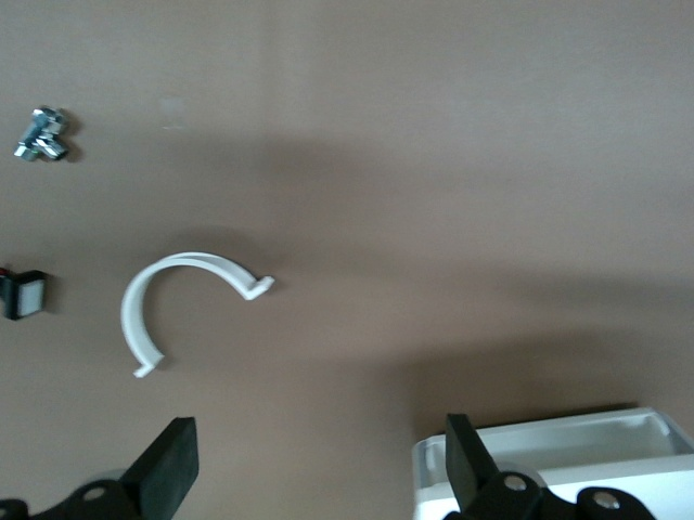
Operator: From the camera's point of view, is the spot at 260,347 more than 40 centimetres away? Return JSON.
Robot: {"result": true}
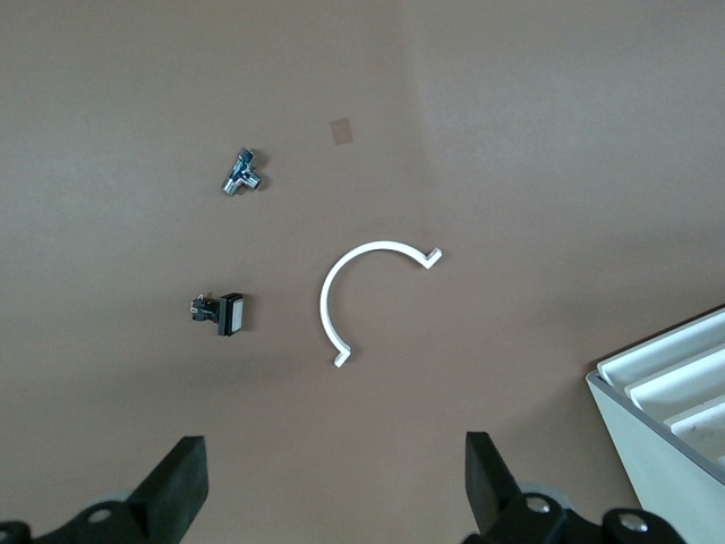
Operator: From the camera's point of view, is the spot at 489,427 more than 150 centimetres away? Return JSON.
Robot: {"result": false}
